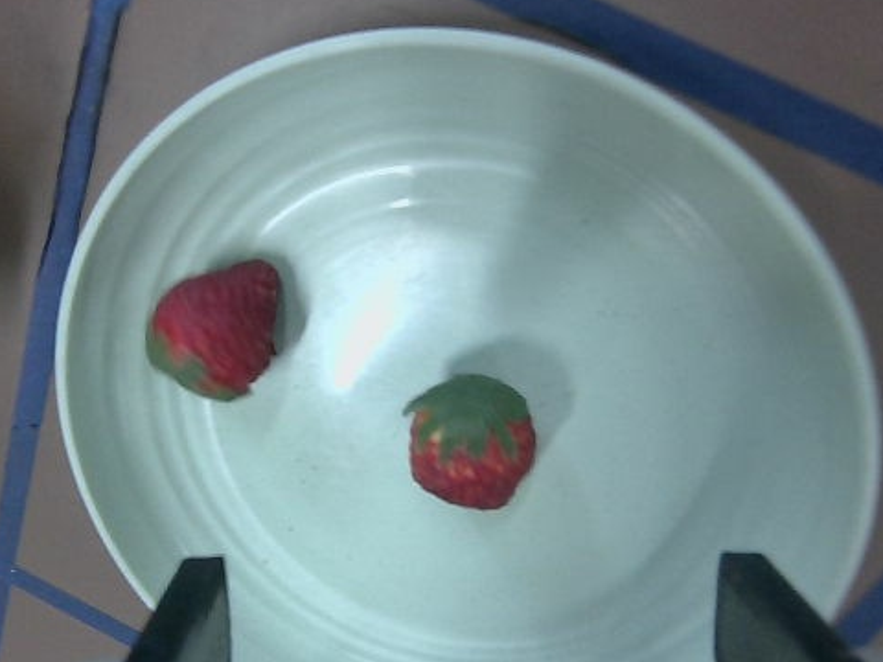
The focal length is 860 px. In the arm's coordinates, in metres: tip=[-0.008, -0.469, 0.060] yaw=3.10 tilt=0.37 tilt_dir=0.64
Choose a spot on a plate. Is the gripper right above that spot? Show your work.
Plate: pixel (470, 203)
Spot straight below the gripper: (523, 439)
Offset right in the picture ~ -0.015 m
Offset up in the picture ~ 0.053 m
Picture right, in the arm's axes = (cos(yaw), sin(yaw)) = (cos(3.10), sin(3.10)) = (-0.999, 0.042)
Picture up, in the arm's axes = (-sin(yaw), cos(yaw)) = (-0.042, -0.999)
Move = offset right * picture right + offset up * picture up = -0.015 * (-0.999, 0.042) + 0.053 * (-0.042, -0.999) = (0.013, -0.054) m
Target = tip + move = (-0.008, -0.469) + (0.013, -0.054) = (0.005, -0.523) m
Distance to move = sqrt(0.013**2 + (-0.054)**2) = 0.056 m
Lined up (within 0.02 m)? 0.056 >= 0.02, so no
